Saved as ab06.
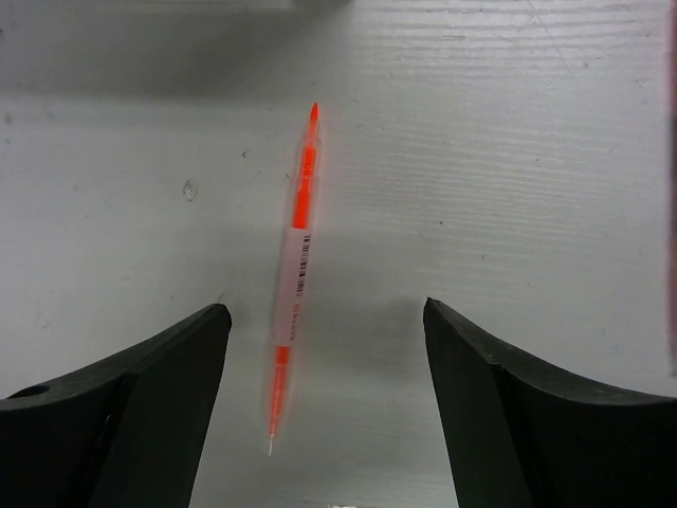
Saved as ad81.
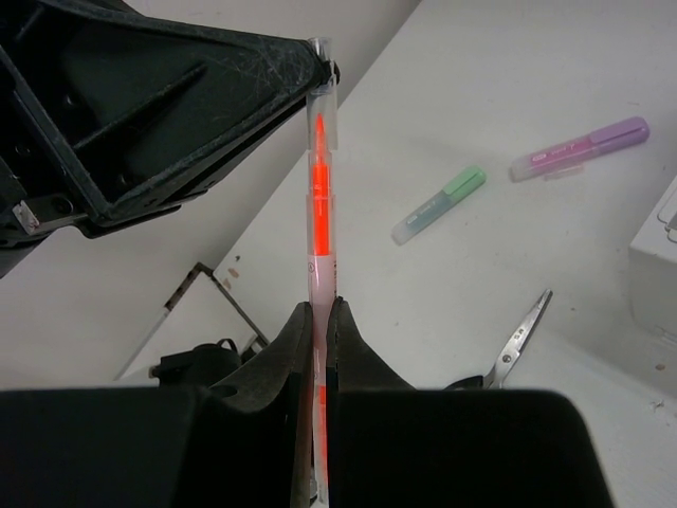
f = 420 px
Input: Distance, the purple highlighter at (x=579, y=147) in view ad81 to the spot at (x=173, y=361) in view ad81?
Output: 42.5 centimetres
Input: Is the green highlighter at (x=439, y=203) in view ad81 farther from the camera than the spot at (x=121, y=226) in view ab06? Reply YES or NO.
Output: YES
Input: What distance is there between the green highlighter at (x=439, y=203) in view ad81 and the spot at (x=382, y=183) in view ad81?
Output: 10.5 centimetres
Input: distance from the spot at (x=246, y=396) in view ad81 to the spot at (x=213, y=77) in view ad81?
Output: 9.9 centimetres
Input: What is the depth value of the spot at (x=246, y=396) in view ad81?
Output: 7.0 centimetres
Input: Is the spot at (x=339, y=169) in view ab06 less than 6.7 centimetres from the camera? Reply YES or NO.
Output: NO
